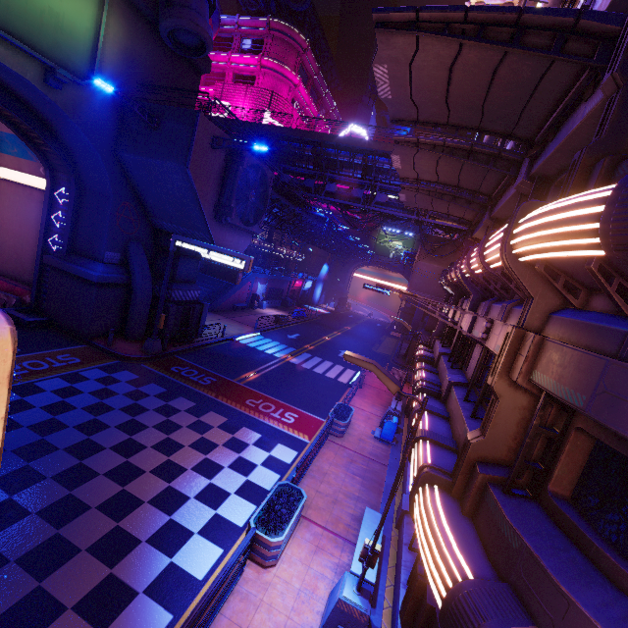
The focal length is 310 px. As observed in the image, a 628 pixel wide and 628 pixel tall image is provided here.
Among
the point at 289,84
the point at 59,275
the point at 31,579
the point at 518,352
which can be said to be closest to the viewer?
the point at 518,352

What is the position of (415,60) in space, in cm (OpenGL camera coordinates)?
(223, 556, -689)

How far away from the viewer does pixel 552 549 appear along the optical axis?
361cm

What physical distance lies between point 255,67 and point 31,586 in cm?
5334

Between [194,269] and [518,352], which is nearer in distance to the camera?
[518,352]

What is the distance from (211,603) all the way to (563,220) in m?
9.72

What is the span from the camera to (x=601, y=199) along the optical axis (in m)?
3.18

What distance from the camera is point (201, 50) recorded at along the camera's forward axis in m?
17.2

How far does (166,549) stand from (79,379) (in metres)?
9.99

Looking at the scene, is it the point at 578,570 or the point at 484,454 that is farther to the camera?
the point at 484,454

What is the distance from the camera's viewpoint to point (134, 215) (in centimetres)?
1933

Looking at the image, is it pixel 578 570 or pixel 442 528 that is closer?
pixel 578 570

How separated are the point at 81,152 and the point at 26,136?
11.1 ft

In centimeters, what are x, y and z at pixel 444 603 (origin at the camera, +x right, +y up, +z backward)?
(153, -339, -367)

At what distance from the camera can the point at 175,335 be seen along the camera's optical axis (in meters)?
20.6

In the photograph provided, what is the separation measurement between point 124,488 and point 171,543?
96.8 inches

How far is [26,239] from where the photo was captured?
2081 centimetres

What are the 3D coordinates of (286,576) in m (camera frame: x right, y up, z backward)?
(-0.72, -6.72, -8.04)

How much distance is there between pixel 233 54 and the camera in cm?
4325

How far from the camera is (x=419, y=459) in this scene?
20.7ft

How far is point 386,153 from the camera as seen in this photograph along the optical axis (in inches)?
1069

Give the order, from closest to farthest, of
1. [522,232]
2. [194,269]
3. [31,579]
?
[522,232], [31,579], [194,269]

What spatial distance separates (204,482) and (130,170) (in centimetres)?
1677
